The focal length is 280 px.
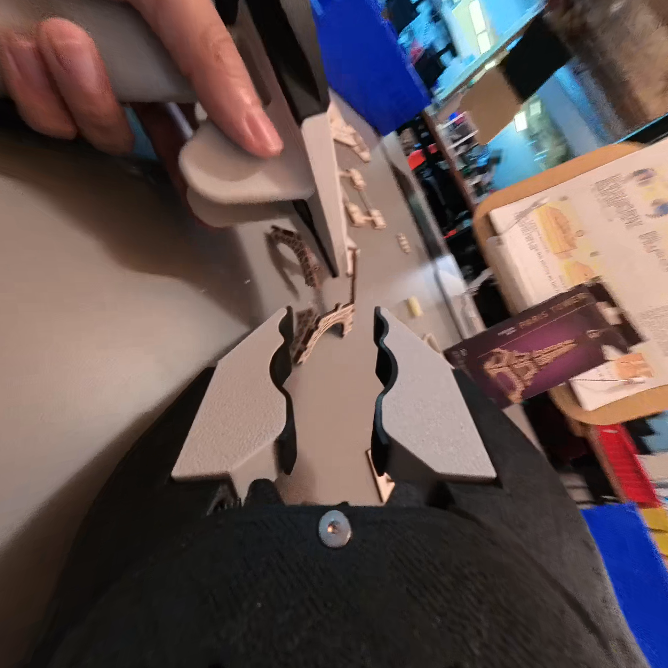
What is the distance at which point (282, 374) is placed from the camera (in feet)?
0.343

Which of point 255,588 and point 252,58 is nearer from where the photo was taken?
point 255,588

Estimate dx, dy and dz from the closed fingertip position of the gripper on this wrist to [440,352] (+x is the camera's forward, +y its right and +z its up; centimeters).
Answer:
(20.2, 13.5, -3.8)

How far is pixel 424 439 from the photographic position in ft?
0.228

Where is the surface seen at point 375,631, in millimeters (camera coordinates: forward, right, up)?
(39, 6, -41)

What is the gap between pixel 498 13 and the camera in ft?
16.131

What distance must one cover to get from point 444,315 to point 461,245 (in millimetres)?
533

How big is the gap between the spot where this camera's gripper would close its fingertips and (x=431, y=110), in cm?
232.6

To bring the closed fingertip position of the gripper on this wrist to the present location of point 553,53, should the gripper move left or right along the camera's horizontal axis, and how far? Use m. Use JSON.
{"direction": "right", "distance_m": 1.033}

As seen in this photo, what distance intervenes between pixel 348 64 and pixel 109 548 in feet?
1.879

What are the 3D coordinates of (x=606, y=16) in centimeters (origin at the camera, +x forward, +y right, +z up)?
(444.4, 432.3, 504.0)

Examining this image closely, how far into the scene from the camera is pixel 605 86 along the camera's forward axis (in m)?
4.805

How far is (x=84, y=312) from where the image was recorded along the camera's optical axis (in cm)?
10.2

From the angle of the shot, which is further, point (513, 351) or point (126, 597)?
point (513, 351)

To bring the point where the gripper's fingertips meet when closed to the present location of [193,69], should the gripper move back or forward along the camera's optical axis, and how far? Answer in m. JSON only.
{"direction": "back", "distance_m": 0.063}

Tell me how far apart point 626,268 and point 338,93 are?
1.619 ft

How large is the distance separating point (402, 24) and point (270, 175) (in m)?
4.338

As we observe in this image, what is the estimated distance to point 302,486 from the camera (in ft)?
0.464

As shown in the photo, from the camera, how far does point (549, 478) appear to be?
2.44 inches

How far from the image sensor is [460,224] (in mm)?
2072

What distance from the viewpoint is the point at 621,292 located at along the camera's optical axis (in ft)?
1.171

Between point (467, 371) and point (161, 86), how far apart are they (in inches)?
14.35

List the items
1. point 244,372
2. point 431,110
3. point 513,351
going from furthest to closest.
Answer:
point 431,110 → point 513,351 → point 244,372

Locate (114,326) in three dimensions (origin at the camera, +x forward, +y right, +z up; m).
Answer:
(0.108, -0.085, 0.003)

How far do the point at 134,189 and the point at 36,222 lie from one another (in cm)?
4.6

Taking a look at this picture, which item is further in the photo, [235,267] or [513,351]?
[513,351]

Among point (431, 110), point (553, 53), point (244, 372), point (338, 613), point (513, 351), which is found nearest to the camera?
point (338, 613)
